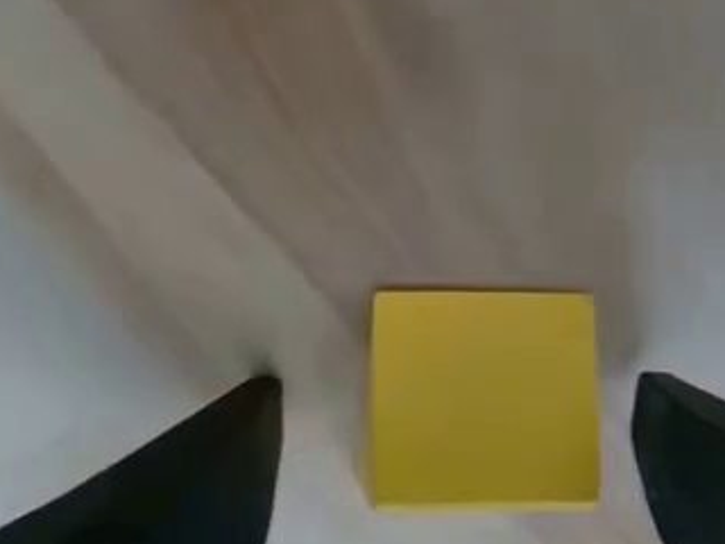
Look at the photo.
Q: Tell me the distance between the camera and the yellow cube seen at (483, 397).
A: 97 millimeters
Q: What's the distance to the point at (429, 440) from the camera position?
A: 96 millimeters
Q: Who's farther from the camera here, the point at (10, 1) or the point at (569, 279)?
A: The point at (569, 279)
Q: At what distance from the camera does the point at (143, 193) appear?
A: 89 millimeters
